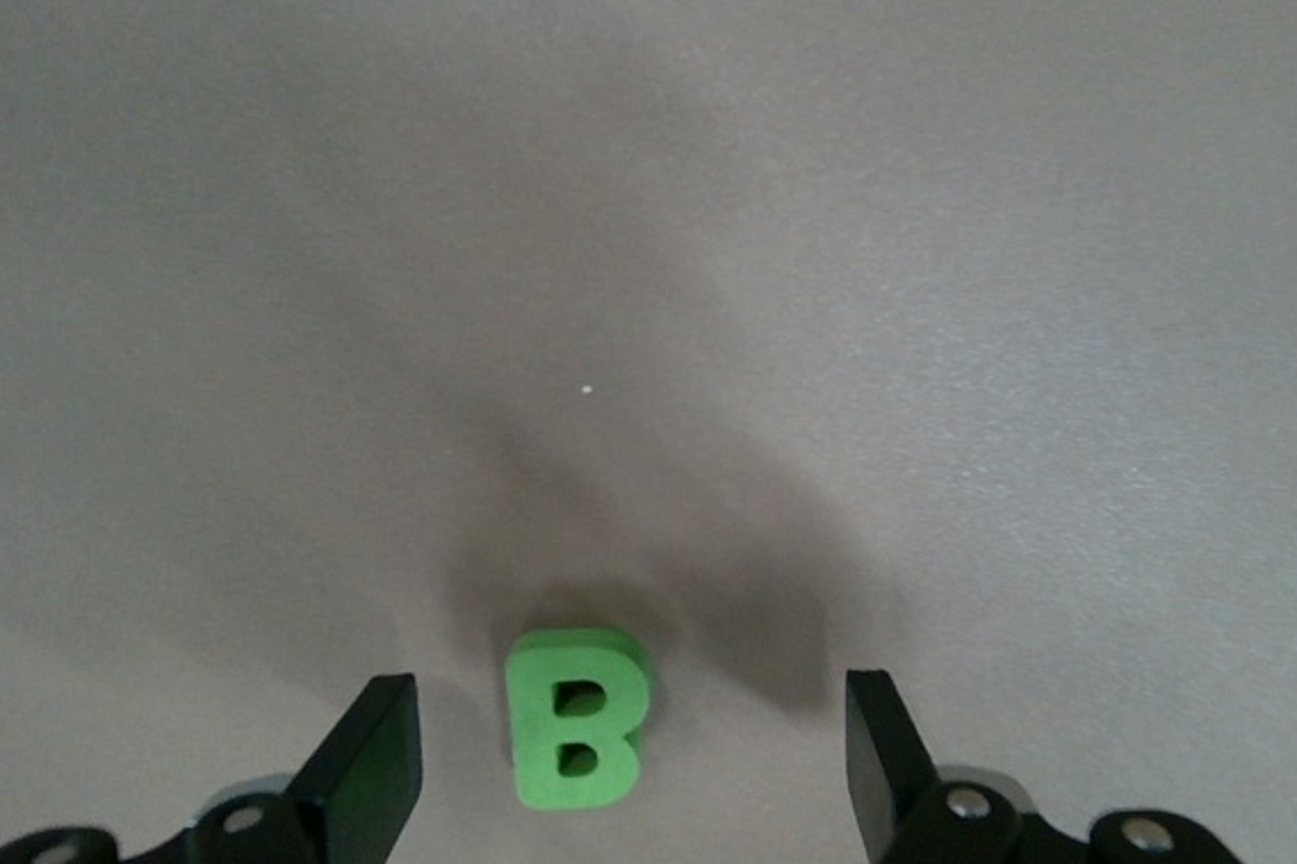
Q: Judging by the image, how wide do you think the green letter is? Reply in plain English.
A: Somewhere near 0.023 m.
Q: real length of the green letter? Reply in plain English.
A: 0.033 m end to end.
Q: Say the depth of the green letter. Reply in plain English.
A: Around 0.161 m.
